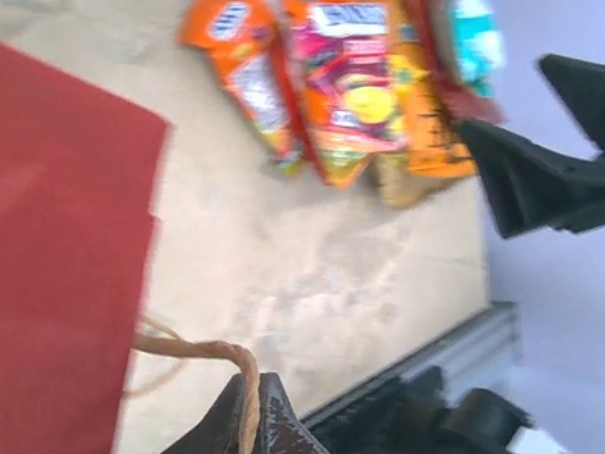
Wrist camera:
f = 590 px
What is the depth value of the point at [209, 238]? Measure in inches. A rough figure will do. Around 20 in
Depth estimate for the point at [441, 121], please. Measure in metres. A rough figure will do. Around 0.62 m
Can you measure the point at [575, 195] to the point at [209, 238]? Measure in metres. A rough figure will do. Around 0.29 m
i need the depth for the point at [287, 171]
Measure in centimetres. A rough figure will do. Around 57 cm
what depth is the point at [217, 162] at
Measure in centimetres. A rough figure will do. Around 51 cm
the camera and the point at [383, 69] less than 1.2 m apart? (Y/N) Y
